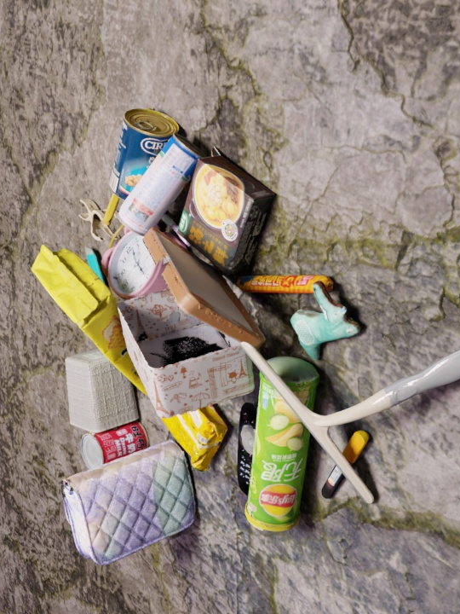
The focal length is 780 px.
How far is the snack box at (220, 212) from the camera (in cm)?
99.4
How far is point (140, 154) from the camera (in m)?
1.034
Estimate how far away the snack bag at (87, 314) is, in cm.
113.2
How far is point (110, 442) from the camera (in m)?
1.235
